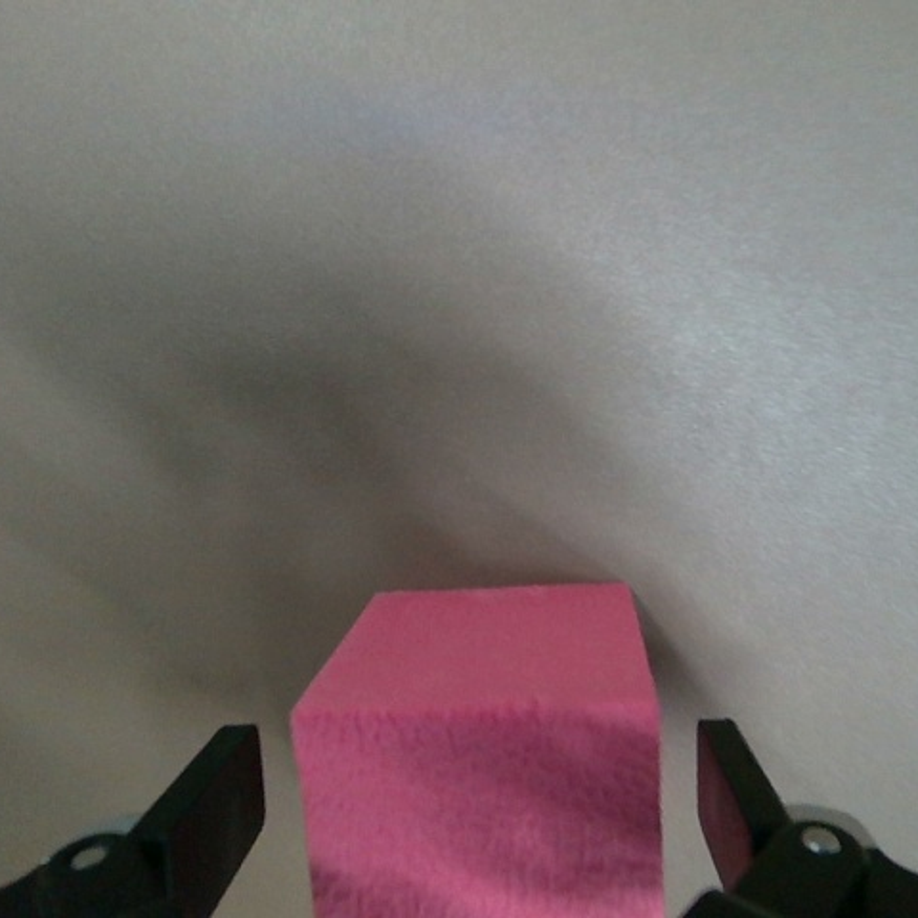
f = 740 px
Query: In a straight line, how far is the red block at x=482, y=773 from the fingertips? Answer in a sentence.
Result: The straight-line distance between the gripper tips and the red block at x=482, y=773 is 5.1 centimeters.
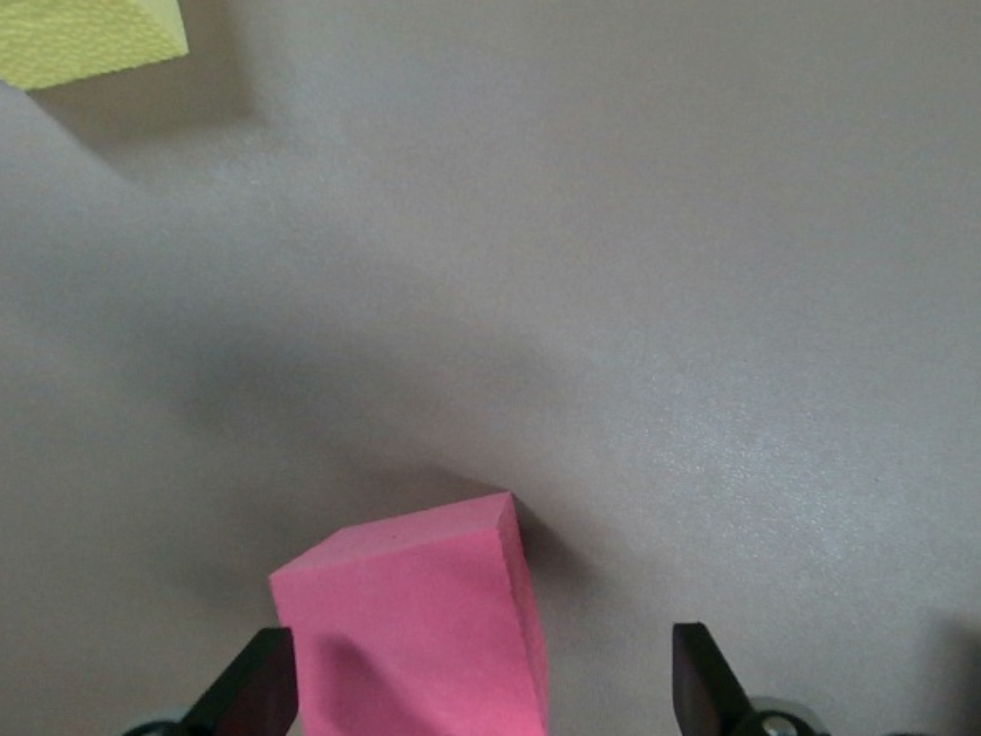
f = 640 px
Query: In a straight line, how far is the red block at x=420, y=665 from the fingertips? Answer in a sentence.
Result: The straight-line distance between the gripper tips and the red block at x=420, y=665 is 1.8 centimeters.
